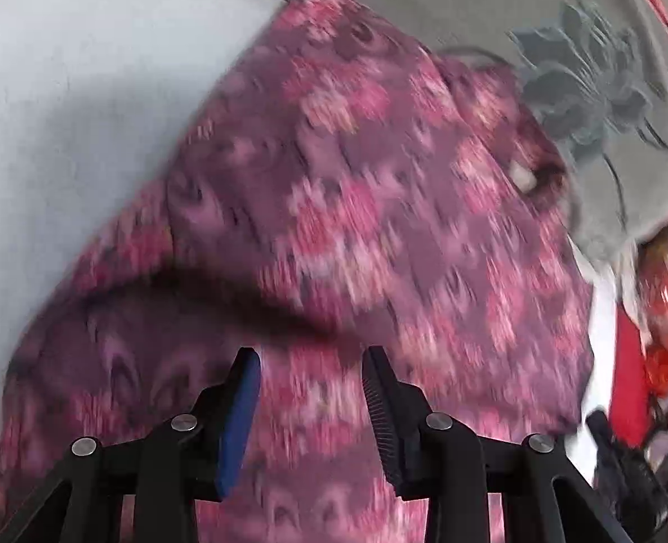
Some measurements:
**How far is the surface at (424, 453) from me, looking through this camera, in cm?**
7.4 cm.

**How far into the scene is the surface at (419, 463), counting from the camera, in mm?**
71 mm.

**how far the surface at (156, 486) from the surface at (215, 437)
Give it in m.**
0.022 m.

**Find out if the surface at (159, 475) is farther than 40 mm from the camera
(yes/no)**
Yes.

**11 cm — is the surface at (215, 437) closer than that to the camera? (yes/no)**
Yes.

